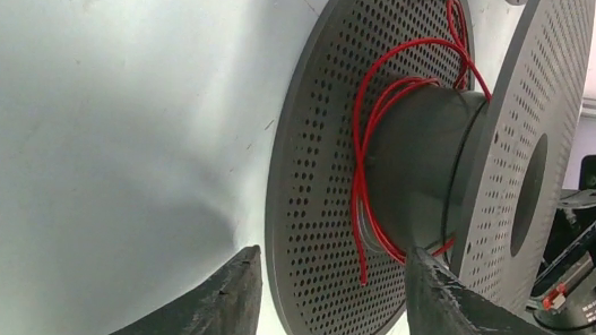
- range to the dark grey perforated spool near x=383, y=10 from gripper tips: 4.0 in.
